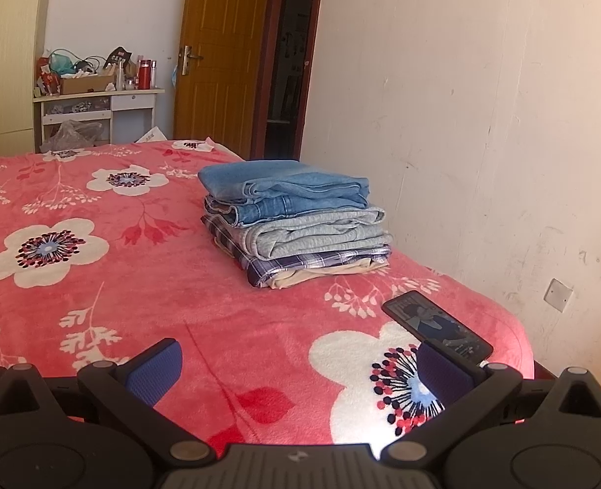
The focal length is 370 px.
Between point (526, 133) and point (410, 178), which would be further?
point (410, 178)

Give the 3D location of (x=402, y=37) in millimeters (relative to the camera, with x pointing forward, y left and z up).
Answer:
(1426, -456, 928)

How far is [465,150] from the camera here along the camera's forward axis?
4.180 ft

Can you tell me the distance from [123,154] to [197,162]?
0.302 m

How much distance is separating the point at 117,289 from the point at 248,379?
25.3 centimetres

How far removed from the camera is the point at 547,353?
1045mm

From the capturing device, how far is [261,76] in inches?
106.37

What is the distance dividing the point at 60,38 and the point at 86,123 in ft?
2.467

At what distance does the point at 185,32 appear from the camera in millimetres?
2010

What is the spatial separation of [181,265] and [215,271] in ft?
0.190

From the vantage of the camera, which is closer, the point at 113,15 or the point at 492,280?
the point at 492,280

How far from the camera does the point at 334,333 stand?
1.471 feet

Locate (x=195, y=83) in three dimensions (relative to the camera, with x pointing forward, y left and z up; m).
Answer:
(2.213, 0.685, 1.062)

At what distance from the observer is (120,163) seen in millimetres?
1044

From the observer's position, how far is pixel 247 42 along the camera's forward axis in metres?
2.442

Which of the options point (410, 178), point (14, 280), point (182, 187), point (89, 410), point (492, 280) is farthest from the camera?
point (410, 178)

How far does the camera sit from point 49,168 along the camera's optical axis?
3.169ft
